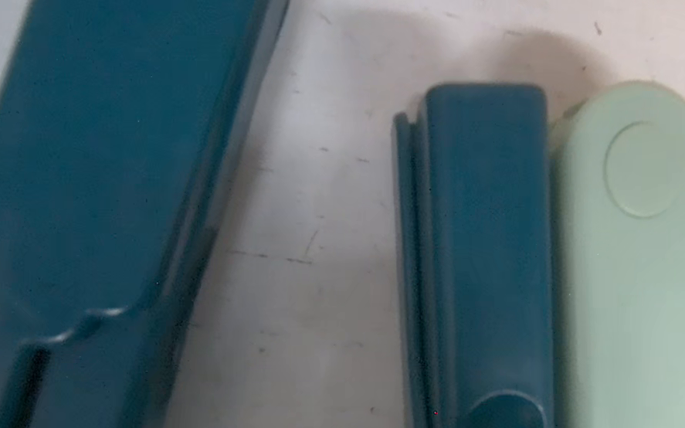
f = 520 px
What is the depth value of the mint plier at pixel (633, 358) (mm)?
approximately 86 mm
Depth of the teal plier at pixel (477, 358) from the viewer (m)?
approximately 0.080 m
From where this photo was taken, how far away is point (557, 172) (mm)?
approximately 91 mm
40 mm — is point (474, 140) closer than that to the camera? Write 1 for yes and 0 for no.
0
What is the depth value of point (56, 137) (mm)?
approximately 92 mm
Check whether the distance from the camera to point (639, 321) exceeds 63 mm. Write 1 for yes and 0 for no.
1
